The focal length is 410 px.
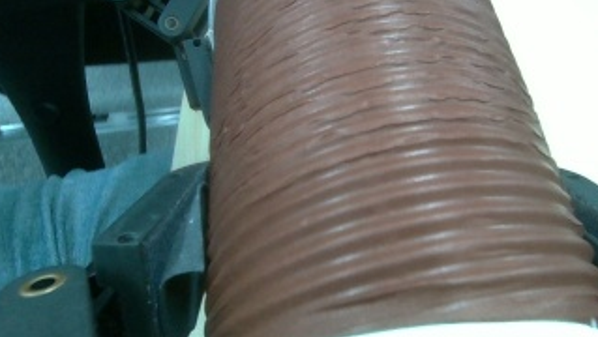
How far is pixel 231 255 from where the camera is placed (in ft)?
0.210

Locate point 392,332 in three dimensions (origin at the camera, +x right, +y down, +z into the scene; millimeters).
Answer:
(11, 19, 46)

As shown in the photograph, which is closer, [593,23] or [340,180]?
[340,180]

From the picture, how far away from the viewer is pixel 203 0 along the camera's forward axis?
0.142 m

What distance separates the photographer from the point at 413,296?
0.047 metres

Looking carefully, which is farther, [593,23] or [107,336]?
[593,23]

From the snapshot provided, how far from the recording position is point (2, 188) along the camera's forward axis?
1.083ft

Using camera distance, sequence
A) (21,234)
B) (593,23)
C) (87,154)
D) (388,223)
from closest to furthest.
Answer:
1. (388,223)
2. (21,234)
3. (593,23)
4. (87,154)

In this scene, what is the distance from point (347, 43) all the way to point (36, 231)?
11.62 inches

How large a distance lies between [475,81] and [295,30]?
3.1cm

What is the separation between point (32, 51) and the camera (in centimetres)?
39.7

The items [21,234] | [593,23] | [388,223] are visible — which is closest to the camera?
[388,223]

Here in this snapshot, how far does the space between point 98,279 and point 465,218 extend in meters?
0.055

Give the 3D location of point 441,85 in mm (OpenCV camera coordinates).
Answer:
(21, -13, 60)

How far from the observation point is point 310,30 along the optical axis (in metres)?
0.068

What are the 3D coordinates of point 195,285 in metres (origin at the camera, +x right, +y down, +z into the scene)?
(-0.018, 0.021, 0.074)

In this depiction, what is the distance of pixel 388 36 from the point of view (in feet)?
0.210

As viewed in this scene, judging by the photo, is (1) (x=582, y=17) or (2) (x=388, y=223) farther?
(1) (x=582, y=17)

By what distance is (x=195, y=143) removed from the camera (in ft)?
0.930

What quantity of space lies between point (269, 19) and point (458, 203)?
4.8 cm

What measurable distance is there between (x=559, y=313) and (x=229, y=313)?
44 mm

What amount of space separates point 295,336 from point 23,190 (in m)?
0.339

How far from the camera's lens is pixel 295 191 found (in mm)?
57
